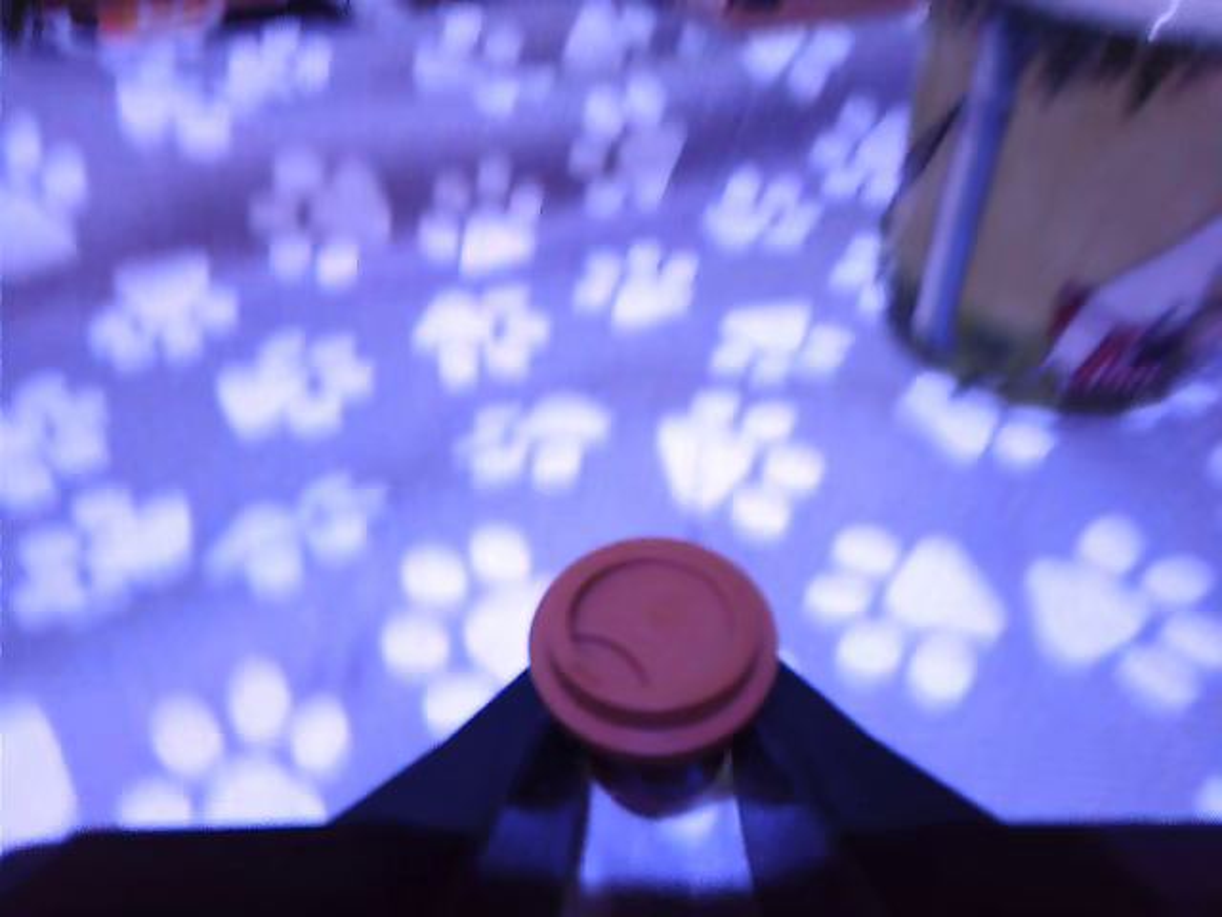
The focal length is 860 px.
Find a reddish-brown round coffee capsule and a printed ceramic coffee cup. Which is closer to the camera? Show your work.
Reddish-brown round coffee capsule: pixel (652, 635), depth ≈ 9.8 cm
Printed ceramic coffee cup: pixel (1054, 258), depth ≈ 15.8 cm
Depths: 9.8 < 15.8
Closer to the camera: reddish-brown round coffee capsule
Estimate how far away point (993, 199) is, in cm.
15.8
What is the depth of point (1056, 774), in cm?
12.9
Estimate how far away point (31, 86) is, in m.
0.197
